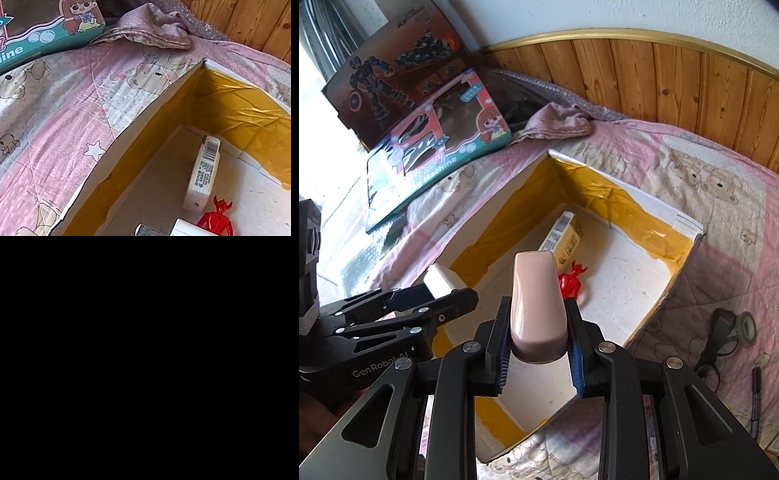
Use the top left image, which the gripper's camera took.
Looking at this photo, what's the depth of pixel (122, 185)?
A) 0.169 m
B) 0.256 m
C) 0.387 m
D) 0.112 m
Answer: B)
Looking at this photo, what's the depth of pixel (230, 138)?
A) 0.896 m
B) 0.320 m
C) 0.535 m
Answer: B)
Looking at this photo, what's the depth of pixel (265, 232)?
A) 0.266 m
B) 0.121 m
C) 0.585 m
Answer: A)
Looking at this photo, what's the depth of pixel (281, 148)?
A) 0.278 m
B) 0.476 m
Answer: A)
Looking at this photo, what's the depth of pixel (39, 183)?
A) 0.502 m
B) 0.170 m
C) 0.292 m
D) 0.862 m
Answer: C)
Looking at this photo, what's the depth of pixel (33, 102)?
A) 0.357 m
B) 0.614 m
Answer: A)
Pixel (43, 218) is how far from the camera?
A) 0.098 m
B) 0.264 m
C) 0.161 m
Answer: B)
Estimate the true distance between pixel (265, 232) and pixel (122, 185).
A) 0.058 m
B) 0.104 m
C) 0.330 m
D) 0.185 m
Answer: D)
